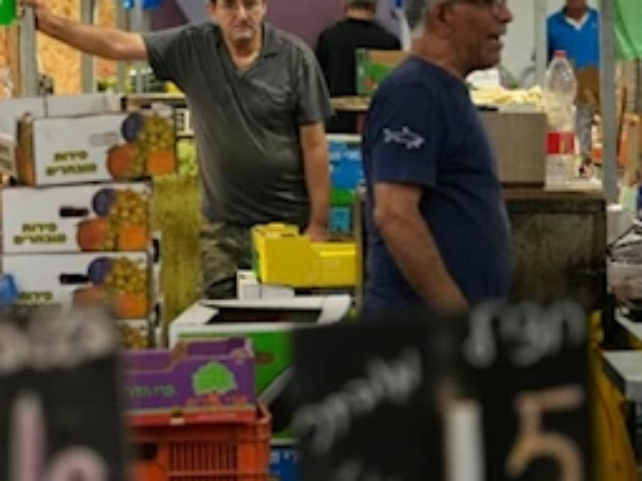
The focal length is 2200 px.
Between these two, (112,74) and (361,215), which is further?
(112,74)

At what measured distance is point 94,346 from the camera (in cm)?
273

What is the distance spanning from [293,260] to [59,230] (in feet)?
3.28

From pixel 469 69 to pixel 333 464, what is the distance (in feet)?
9.88

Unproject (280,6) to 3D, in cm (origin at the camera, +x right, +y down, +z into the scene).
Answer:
(-32, -187, 1756)

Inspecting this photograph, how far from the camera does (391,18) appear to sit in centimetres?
1625

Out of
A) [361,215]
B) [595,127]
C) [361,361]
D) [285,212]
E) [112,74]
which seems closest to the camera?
[361,361]

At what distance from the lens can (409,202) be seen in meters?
5.59

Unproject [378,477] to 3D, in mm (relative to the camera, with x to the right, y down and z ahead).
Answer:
(76, 311, 2897)

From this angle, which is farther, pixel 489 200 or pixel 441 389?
pixel 489 200

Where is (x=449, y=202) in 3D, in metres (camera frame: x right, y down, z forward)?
(0.33, -0.10, 5.67)

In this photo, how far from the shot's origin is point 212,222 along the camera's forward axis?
27.5 feet

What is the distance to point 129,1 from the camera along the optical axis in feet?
47.5

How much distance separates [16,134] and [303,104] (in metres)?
1.43

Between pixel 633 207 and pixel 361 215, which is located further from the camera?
pixel 633 207

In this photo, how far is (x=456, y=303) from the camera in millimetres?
5560

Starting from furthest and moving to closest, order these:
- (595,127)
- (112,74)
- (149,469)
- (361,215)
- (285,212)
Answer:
(112,74), (595,127), (285,212), (361,215), (149,469)

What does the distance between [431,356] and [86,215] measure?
4.17m

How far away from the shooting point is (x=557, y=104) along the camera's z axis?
10.7 m

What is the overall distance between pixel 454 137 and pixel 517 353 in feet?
8.87

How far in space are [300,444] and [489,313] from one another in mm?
302

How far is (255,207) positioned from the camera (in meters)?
8.22

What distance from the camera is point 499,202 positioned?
5782 millimetres
